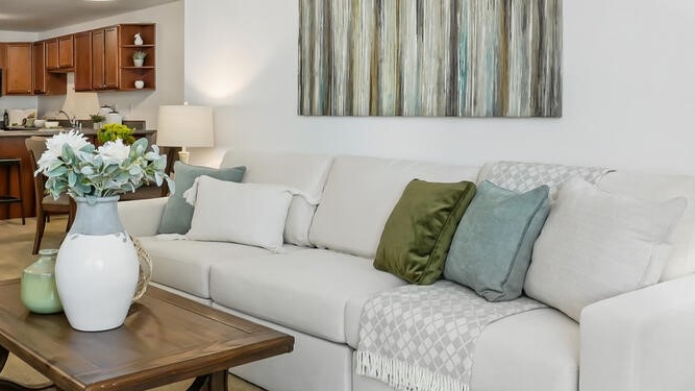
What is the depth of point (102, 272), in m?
2.223
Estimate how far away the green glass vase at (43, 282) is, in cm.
242.2
